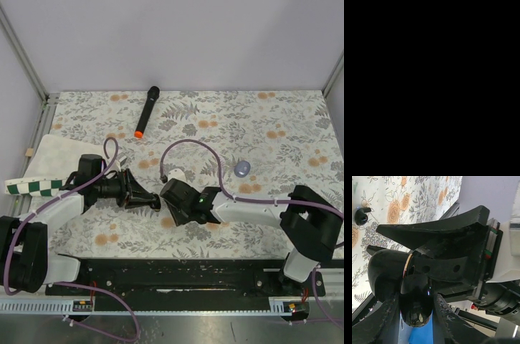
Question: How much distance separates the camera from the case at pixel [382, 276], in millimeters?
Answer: About 133 mm

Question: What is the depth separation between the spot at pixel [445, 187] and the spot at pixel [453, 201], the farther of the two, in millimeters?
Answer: About 146 mm

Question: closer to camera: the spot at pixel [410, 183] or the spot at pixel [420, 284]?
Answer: The spot at pixel [420, 284]

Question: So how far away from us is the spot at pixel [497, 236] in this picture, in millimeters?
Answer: About 194 mm

